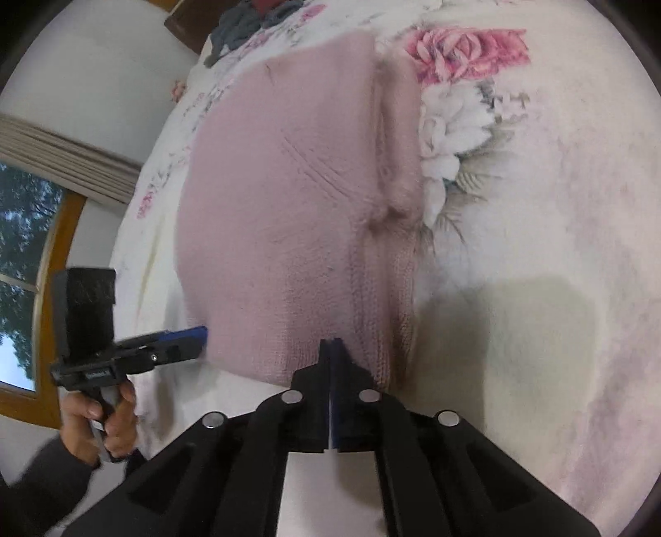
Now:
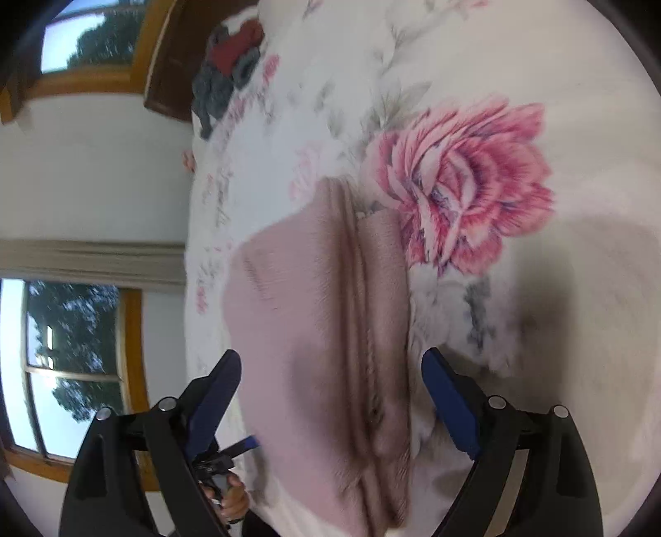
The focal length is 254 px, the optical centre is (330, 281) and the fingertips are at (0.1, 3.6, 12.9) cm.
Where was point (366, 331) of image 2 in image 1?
[382, 118]
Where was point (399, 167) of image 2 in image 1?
[428, 41]
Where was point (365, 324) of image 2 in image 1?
[382, 113]
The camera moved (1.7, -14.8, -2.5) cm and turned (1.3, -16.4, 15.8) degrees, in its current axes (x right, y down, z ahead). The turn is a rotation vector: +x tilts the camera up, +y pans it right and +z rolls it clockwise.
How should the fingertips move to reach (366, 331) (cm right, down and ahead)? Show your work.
Same point in image 1: (382, 118)
Lens distortion: too large to triangulate
Depth ≈ 14.8 cm
Right of the camera = (x - centre x) * depth / focal length = (366 - 330) * 14.8 / 254 = 2.1 cm
Down from the camera = (y - centre y) * depth / focal length = (331 - 281) * 14.8 / 254 = 2.9 cm
From the fingertips = (right, down, depth) - fingertips = (2.1, 2.9, 14.8) - (0.1, 3.6, 12.9) = (2.0, -0.7, 1.9) cm
Would the fingertips close on that exact spot? no
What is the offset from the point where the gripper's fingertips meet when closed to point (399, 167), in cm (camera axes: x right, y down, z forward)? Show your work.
Same point in image 1: (428, 41)
Lens distortion: too large to triangulate
Depth ≈ 13.7 cm
Right of the camera ≈ 4.1 cm
Down from the camera ≈ -6.8 cm
From the fingertips = (right, down, depth) - fingertips = (4.1, -6.8, 13.7) - (0.1, 3.6, 12.9) = (4.0, -10.4, 0.8) cm
Would the fingertips close on that exact spot? no
